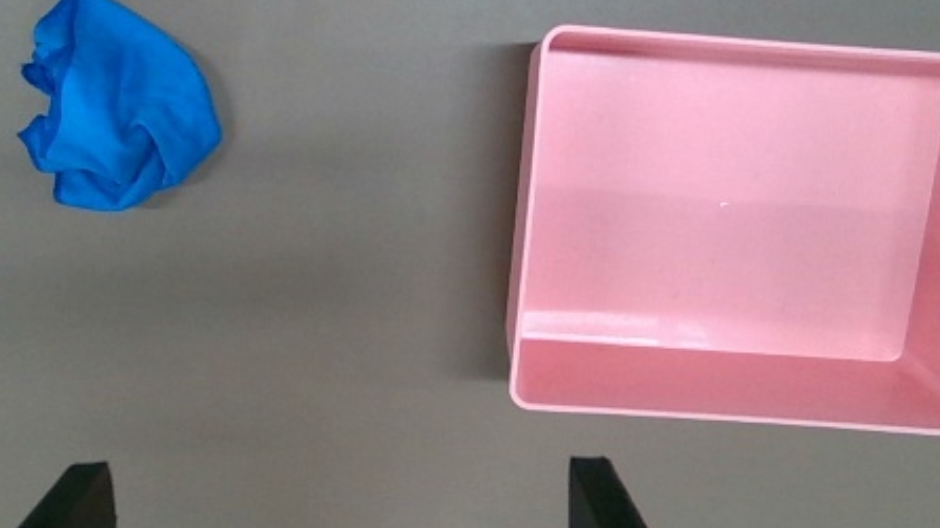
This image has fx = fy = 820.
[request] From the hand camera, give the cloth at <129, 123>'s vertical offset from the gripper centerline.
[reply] You need 5.3 cm up.
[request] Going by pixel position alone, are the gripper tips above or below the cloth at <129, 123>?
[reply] In the picture, the gripper tips are below the cloth at <129, 123>.
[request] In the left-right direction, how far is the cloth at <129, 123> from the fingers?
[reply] Roughly 16.3 cm to the left.
